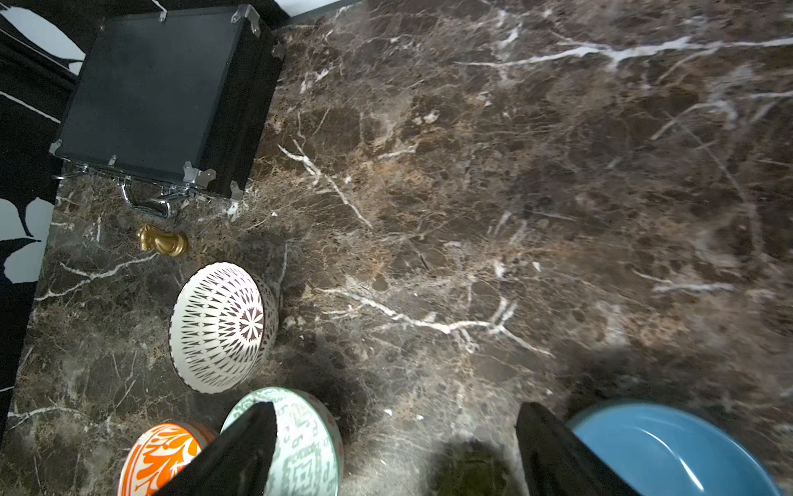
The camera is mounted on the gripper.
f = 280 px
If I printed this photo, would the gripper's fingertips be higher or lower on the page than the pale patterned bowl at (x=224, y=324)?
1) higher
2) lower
2
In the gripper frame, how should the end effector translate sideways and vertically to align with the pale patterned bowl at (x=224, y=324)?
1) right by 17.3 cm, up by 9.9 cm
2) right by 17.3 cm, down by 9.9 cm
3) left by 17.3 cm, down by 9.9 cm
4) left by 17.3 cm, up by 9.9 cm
3
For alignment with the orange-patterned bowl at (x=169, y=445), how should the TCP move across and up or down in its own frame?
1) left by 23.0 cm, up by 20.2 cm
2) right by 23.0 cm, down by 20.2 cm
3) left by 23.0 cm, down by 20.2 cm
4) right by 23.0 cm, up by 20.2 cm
3
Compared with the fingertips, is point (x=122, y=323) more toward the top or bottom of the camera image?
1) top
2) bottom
1
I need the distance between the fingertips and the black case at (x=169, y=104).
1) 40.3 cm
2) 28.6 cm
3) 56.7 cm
1
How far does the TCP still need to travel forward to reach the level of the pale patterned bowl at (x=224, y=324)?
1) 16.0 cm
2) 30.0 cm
1
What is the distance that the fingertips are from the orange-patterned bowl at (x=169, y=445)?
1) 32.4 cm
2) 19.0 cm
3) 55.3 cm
1
